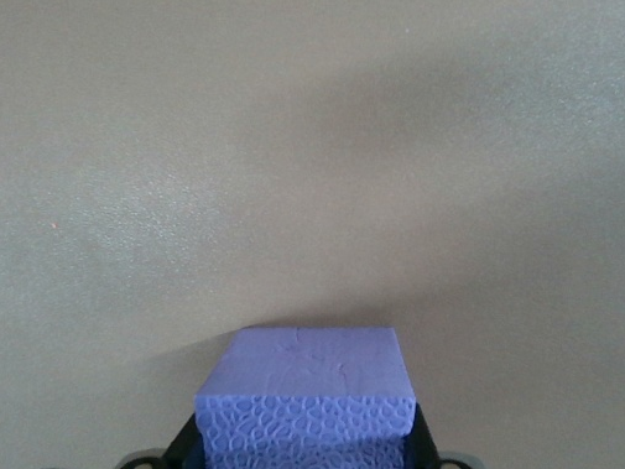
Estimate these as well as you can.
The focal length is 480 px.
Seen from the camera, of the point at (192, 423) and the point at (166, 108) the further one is the point at (166, 108).
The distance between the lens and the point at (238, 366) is one hundred fifty millimetres.
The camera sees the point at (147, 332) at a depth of one hundred eighty-nine millimetres.
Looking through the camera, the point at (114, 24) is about one hundred seventy-five millimetres away.
